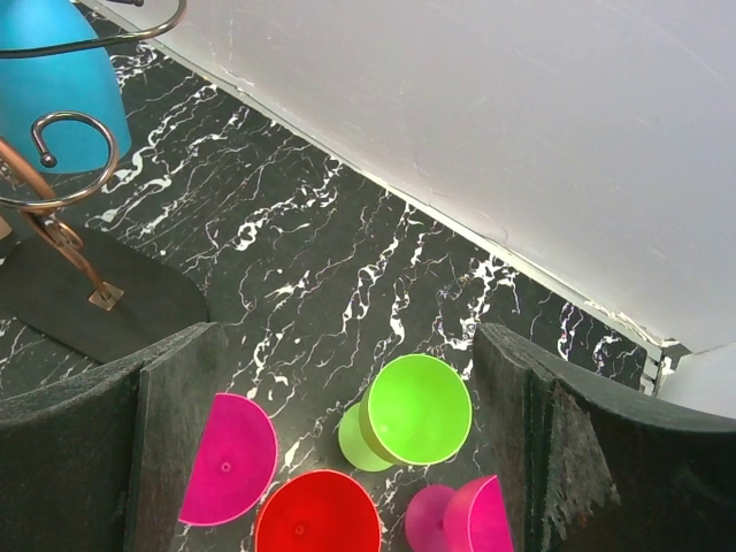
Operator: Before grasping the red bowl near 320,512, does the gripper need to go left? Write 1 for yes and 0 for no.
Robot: 1
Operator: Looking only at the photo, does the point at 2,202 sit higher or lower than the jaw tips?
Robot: higher
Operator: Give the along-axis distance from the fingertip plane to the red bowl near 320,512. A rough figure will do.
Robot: ~1cm
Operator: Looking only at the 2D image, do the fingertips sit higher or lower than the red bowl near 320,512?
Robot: higher
